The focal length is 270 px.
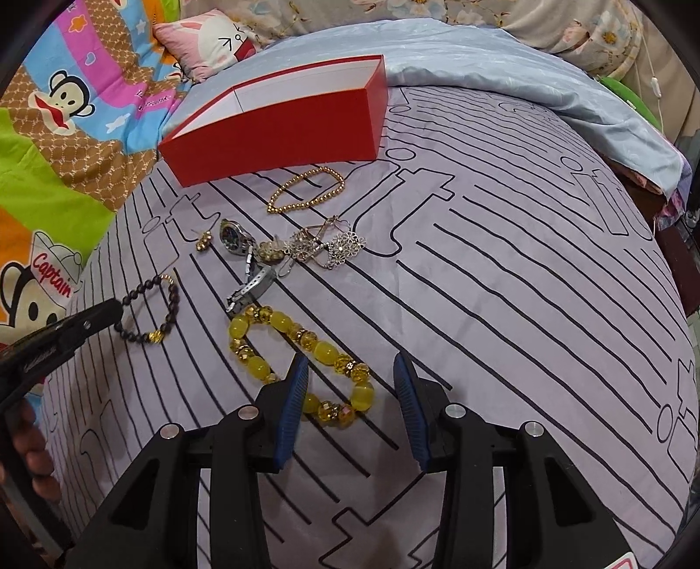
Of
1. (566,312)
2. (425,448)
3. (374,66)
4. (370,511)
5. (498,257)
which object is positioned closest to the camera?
(425,448)

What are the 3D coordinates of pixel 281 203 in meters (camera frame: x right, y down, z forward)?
(-0.055, -0.071, 0.199)

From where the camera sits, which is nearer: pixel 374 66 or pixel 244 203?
pixel 244 203

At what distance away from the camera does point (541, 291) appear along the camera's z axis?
0.418 feet

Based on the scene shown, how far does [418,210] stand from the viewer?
0.172 meters

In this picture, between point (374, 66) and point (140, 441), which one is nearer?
point (140, 441)

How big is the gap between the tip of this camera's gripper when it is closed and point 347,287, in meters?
0.047

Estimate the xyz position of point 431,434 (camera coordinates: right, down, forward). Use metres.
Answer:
(0.023, 0.041, 0.070)

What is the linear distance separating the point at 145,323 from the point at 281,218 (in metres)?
0.137

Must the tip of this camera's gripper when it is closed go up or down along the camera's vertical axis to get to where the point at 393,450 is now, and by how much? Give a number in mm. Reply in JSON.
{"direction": "down", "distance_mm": 33}

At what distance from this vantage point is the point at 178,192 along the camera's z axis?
0.254 metres

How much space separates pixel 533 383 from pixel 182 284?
0.770 ft

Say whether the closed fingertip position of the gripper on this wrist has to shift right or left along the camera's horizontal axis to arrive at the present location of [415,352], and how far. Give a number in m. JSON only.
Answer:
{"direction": "right", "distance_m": 0.030}

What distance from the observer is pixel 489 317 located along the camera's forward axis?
12.8 centimetres

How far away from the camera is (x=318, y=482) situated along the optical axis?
0.102 meters

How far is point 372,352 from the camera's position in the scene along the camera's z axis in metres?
0.131

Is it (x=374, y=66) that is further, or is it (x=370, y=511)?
(x=374, y=66)

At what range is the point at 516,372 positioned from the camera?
0.111 meters

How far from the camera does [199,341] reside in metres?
0.152

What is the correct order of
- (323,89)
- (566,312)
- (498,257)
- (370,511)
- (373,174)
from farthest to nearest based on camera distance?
1. (323,89)
2. (373,174)
3. (498,257)
4. (566,312)
5. (370,511)

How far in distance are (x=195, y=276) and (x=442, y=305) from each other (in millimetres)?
171

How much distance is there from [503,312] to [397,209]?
0.096m

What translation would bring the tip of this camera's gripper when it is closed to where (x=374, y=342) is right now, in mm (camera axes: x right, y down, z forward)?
(10, -13, 5)

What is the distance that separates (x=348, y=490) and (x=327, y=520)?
1.9 cm

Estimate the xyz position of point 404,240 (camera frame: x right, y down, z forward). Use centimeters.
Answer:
(3.2, -3.3, 16.1)

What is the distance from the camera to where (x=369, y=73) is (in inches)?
10.47

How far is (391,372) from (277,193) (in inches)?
6.43
